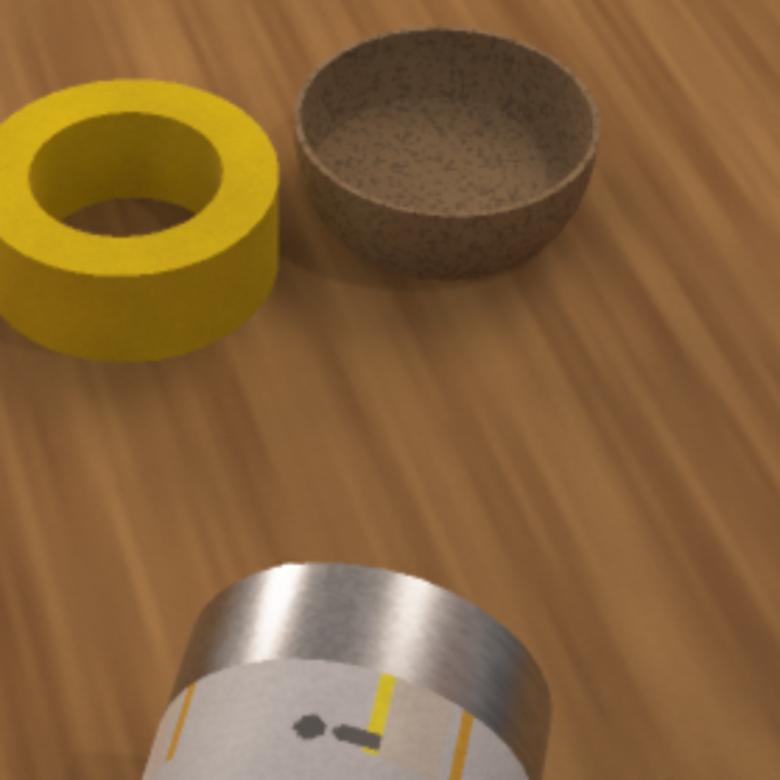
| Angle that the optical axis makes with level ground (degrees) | 45 |
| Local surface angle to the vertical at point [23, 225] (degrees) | 90 |
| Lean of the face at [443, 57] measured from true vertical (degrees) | 6 |
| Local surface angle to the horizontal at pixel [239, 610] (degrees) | 41 |
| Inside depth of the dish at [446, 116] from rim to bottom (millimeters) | 14 |
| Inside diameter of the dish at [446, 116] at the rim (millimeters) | 49 |
